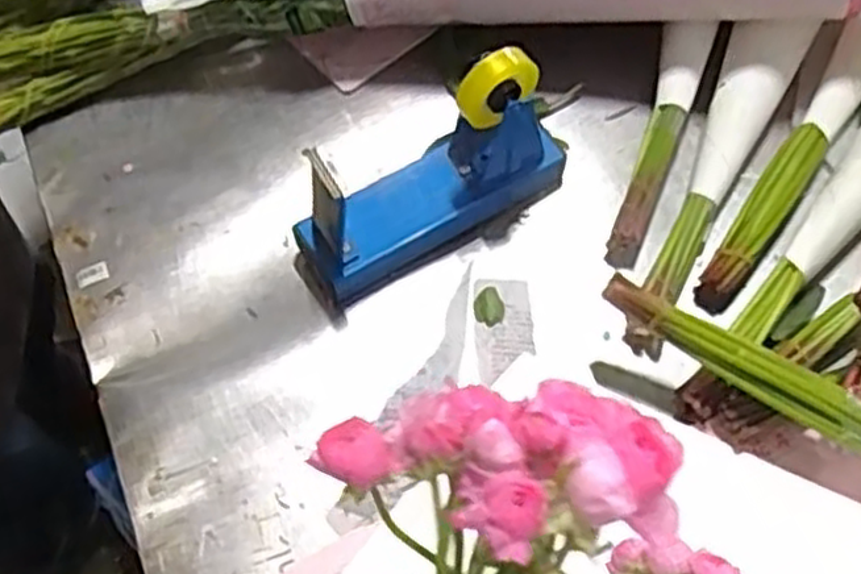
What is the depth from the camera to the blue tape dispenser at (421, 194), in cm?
64.4
